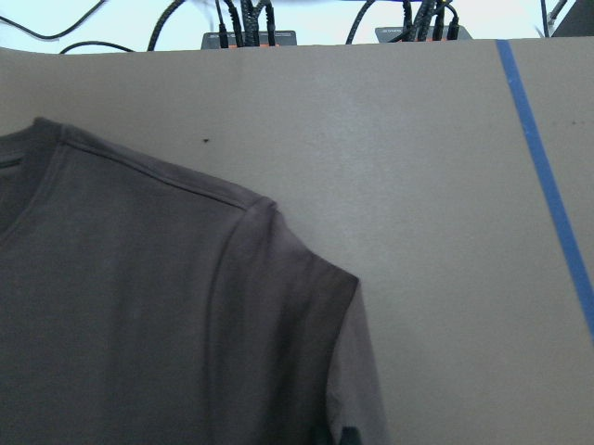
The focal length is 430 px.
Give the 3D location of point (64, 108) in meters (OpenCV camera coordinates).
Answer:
(-0.156, -0.076, 0.287)

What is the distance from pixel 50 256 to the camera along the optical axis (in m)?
0.243

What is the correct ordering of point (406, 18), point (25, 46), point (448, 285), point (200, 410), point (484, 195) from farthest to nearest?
point (25, 46), point (406, 18), point (484, 195), point (448, 285), point (200, 410)

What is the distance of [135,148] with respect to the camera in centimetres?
27.5

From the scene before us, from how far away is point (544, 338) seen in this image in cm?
23.2

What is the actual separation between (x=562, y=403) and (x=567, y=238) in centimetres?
9.5

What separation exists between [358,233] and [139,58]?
0.200 meters

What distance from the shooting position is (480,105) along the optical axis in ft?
0.972

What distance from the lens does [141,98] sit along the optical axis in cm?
29.1

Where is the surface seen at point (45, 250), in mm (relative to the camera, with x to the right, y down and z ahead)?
(-145, 17, 245)

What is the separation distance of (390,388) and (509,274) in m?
0.096

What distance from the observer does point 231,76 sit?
301 mm

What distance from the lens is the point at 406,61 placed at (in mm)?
311

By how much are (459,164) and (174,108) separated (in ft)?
0.628

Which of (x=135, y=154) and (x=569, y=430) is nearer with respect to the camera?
(x=569, y=430)

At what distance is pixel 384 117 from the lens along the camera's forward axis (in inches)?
11.42

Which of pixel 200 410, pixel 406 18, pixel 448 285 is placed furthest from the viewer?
pixel 406 18

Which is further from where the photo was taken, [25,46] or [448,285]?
[25,46]

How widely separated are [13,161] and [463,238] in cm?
28.1

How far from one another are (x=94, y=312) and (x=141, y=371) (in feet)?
0.138

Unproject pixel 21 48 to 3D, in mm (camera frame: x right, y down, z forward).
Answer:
(-288, -180, 445)

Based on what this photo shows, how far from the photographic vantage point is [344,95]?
29.7cm

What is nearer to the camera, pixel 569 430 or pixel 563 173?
pixel 569 430
